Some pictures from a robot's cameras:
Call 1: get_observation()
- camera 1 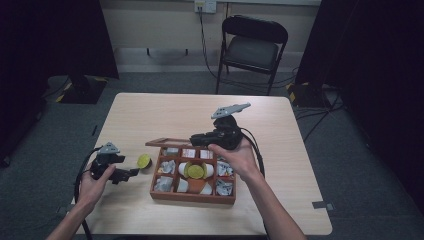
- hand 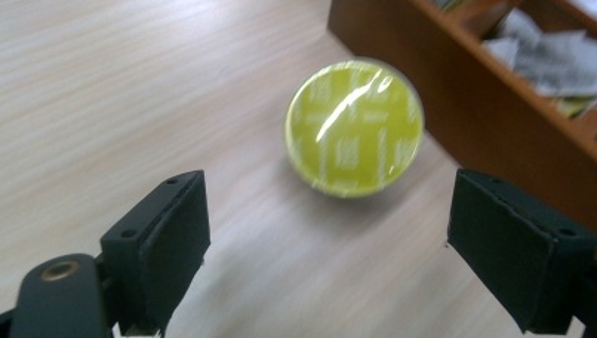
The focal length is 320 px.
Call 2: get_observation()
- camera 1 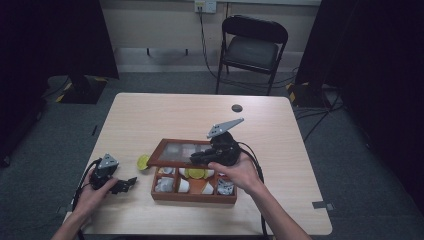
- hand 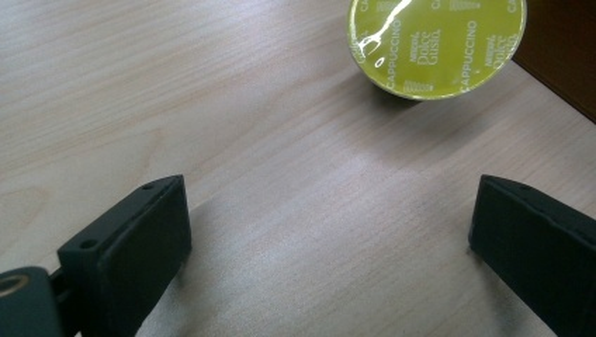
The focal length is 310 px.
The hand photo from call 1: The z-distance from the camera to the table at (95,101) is 16.1 cm.
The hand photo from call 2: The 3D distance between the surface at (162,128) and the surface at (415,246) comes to 10.8 cm.
